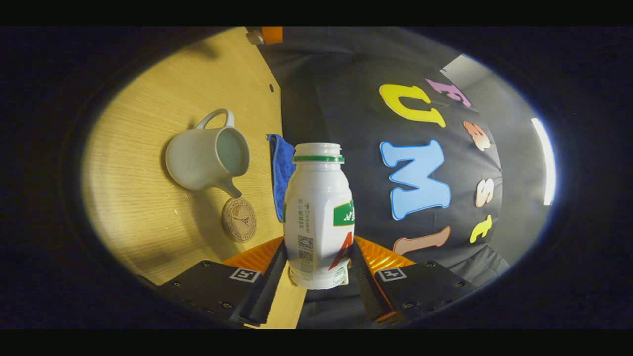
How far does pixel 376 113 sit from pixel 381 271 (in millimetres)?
651

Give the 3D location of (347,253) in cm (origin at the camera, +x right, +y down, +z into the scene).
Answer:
(2.8, 5.6, 12.5)

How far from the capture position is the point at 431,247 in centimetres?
50.6

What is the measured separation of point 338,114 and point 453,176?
557mm

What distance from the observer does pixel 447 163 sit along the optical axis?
1.613 ft

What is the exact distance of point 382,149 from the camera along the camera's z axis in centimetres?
53.2

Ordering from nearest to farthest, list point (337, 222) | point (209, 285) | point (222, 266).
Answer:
point (209, 285) < point (222, 266) < point (337, 222)

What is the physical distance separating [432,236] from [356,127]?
57.1 cm

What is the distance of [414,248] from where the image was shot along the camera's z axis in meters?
0.51

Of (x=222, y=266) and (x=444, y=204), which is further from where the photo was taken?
(x=444, y=204)

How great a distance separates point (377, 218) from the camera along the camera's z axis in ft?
1.76

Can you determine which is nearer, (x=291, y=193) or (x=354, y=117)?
(x=291, y=193)

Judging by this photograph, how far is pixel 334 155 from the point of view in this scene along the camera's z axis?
109 millimetres

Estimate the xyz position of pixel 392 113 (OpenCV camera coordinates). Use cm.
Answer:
(31.6, -36.2, 52.8)

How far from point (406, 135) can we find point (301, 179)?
0.60 m

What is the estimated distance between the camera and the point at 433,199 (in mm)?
495

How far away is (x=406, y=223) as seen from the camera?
515 mm
